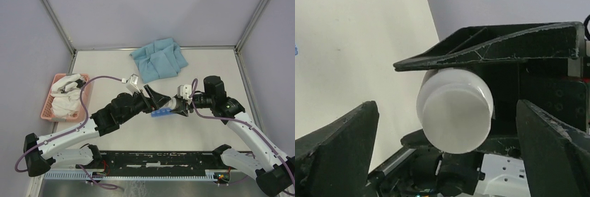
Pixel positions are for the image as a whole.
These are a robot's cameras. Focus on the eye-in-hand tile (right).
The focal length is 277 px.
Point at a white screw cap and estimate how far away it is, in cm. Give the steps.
Pixel: (455, 110)
Endpoints: (447, 152), (460, 69)
Size in pixels = sqrt((460 - 447)^2 + (152 - 69)^2) = 84 px
True size: about 5.0 cm
Depth = focal length * true size / size in pixels = 277 * 5.0 / 84 = 16.5 cm
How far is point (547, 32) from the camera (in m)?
0.170
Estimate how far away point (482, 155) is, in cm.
46.4
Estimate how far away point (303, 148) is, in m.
0.084
